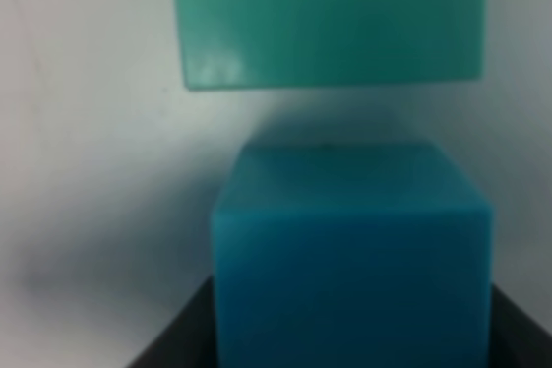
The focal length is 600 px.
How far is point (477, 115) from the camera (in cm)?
11.3
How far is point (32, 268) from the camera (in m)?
0.118
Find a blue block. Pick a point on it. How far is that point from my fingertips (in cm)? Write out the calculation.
Where the fingertips would meet: at (329, 299), depth: about 12.0 cm
Blue block: at (352, 250), depth: about 8.8 cm
Ahead = object depth - fingertip depth = 8.8 - 12.0 = -3.2 cm
Right of the fingertips: about 0.3 cm
Down from the fingertips: about -1.5 cm
Total distance = sqrt(ahead^2 + right^2 + down^2) = sqrt((-3.2)^2 + 0.3^2 + (-1.5)^2) = 3.5 cm
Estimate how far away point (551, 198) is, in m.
0.116
